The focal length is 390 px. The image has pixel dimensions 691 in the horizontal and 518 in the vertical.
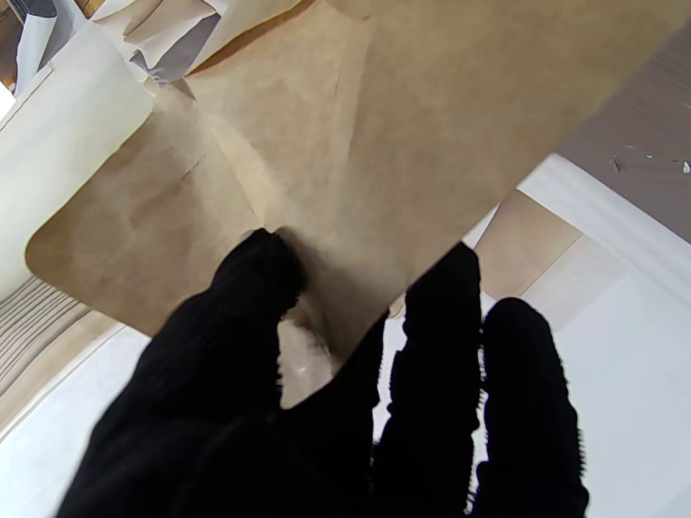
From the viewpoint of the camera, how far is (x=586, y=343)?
393mm

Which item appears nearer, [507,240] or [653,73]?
[653,73]

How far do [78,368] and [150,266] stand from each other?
0.543 m

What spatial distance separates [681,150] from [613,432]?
0.247 m

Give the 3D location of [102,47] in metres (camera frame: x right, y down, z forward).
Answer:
(-0.592, -0.516, 0.919)

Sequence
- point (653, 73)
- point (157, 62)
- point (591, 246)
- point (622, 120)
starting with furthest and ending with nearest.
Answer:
point (157, 62), point (591, 246), point (622, 120), point (653, 73)

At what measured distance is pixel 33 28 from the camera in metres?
2.030

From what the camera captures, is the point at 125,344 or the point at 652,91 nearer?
the point at 652,91

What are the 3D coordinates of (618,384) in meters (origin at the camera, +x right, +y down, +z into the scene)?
(0.252, 0.116, 0.378)

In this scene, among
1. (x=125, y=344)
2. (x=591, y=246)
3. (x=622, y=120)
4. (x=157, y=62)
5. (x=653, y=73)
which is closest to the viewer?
(x=653, y=73)

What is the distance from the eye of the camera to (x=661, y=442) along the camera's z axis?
1.174ft

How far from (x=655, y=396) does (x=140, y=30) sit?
1144 millimetres

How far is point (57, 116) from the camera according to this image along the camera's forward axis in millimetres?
890

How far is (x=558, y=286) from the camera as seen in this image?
414 mm

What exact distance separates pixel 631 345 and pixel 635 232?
0.380 feet

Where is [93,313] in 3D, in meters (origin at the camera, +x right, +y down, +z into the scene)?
(-0.403, 0.087, 0.597)

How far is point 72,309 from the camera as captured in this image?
2.028ft

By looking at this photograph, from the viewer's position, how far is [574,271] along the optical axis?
415 millimetres

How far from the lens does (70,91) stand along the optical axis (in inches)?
35.52

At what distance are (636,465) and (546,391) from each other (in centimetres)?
35.0

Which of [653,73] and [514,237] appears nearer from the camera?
[653,73]

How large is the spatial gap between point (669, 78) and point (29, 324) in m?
0.884

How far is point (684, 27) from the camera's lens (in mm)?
261
